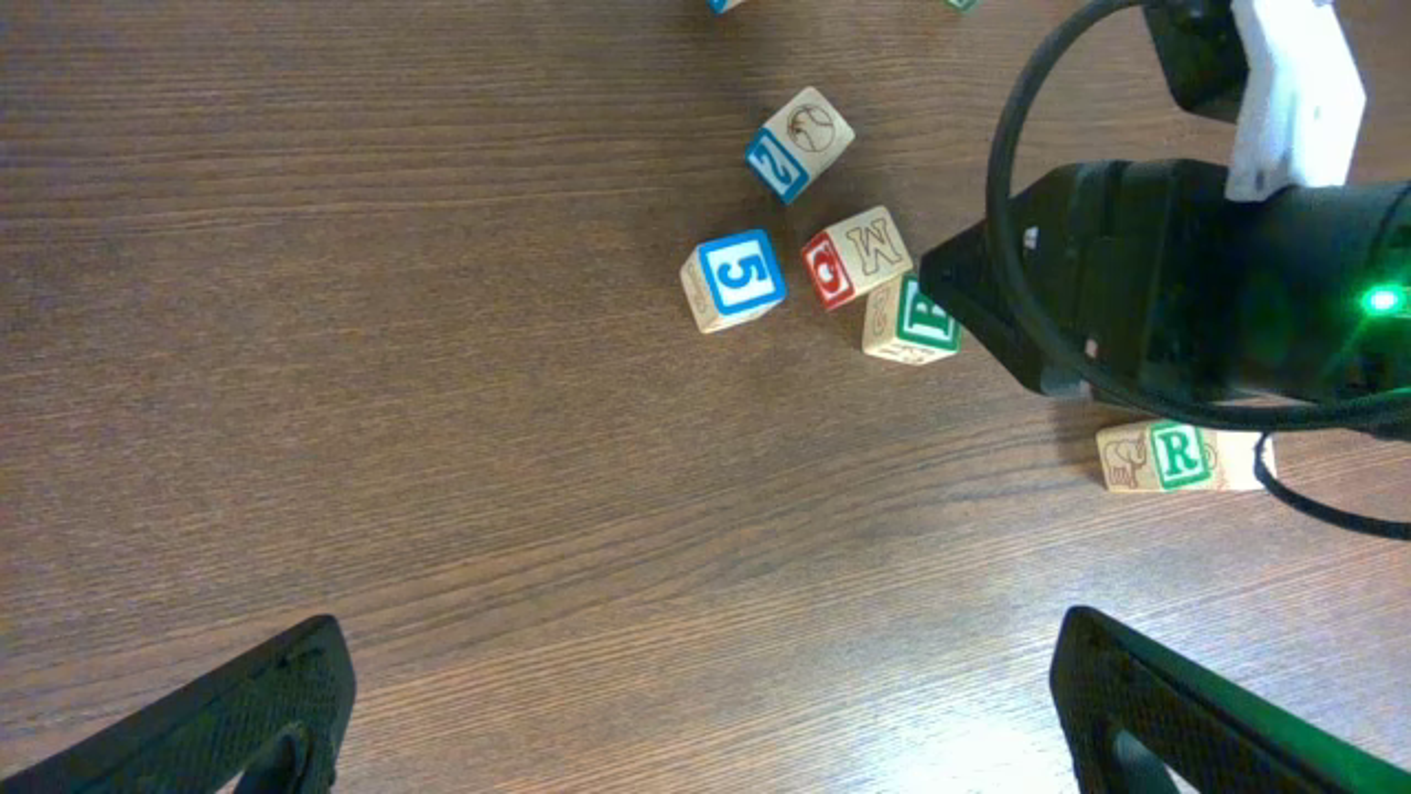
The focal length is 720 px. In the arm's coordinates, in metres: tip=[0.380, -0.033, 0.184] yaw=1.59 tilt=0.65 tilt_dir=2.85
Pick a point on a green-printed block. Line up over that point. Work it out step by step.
Green-printed block: pixel (1178, 451)
Spot straight below the gripper: (591, 560)
Error right in the picture: about 0.261 m
Error up in the picture: about 0.048 m
Picture right, in the arm's axes = (cos(yaw), sin(yaw)) = (cos(1.59), sin(1.59)) = (-0.019, 1.000)
Picture up, in the arm's axes = (-sin(yaw), cos(yaw)) = (-1.000, -0.019)
Move = error right * picture right + error up * picture up = 0.261 * (-0.019, 1.000) + 0.048 * (-1.000, -0.019) = (-0.053, 0.260) m
Goal = tip + move = (0.380, -0.033) + (-0.053, 0.260) = (0.327, 0.227) m
Distance to move = sqrt((-0.053)^2 + 0.260^2) = 0.265 m
Lined up before moving (within 0.02 m)? 0.265 >= 0.02, so no
